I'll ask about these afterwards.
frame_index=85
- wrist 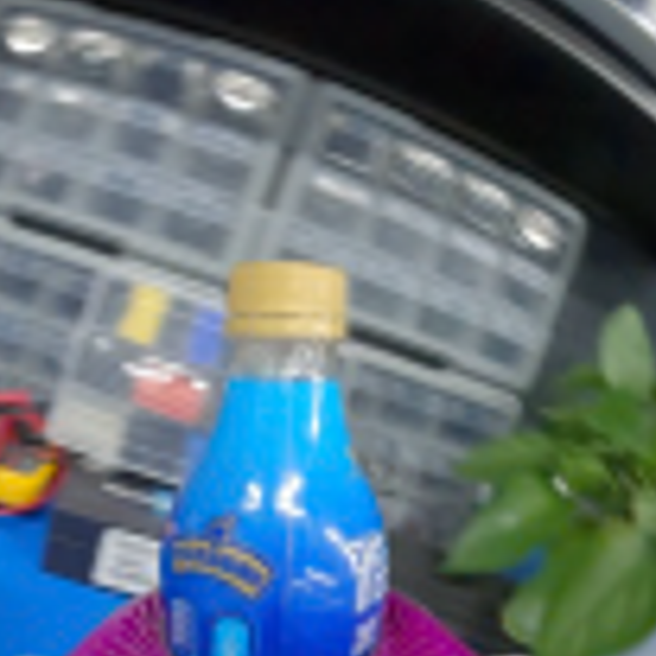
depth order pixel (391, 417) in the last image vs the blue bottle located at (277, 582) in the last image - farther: pixel (391, 417) in the last image
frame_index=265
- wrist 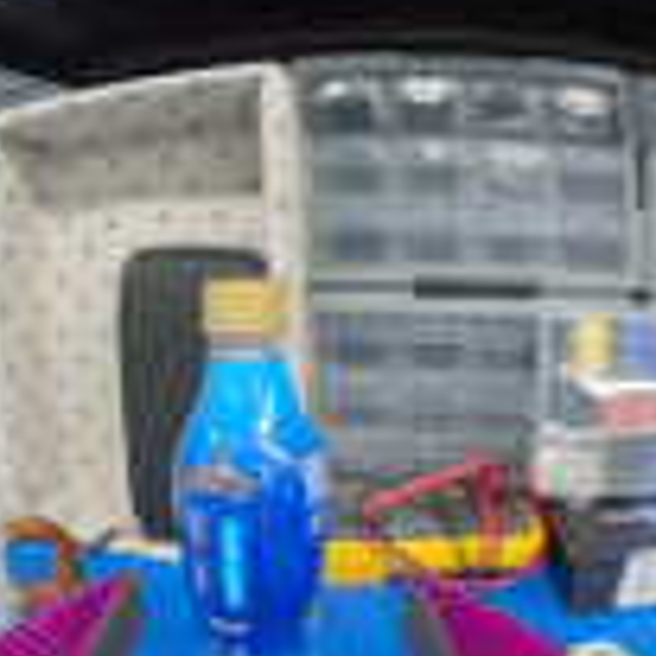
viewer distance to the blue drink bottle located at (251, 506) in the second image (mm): 185
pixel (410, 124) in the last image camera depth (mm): 405
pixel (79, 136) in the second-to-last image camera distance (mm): 383
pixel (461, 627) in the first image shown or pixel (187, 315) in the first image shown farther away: pixel (187, 315) in the first image shown
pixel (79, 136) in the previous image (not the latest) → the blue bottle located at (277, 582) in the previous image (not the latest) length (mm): 394
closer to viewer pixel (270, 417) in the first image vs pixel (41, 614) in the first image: pixel (270, 417) in the first image
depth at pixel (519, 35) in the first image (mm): 321
